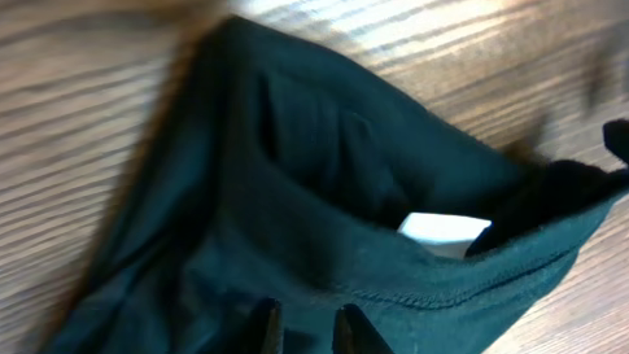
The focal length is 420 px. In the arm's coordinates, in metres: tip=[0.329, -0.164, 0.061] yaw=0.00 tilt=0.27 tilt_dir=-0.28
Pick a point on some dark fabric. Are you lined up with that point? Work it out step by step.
Dark fabric: pixel (300, 157)
Going straight down, the gripper lands at: (266, 188)
Error right in the image ~ 0.014 m
Error up in the image ~ 0.006 m
Image right, in the arm's axes = (cos(yaw), sin(yaw)) = (cos(0.00), sin(0.00)) = (1.000, 0.000)
Image up, in the arm's axes = (-sin(yaw), cos(yaw)) = (0.000, 1.000)
Move = error right * image right + error up * image up = 0.014 * (1.000, 0.000) + 0.006 * (0.000, 1.000) = (0.014, 0.006) m
Target = tip + move = (0.329, -0.164) + (0.014, 0.006) = (0.343, -0.158) m
Length of the move = sqrt(0.014**2 + 0.006**2) = 0.015 m
Lined up (within 0.02 m)? 0.015 < 0.02, so yes
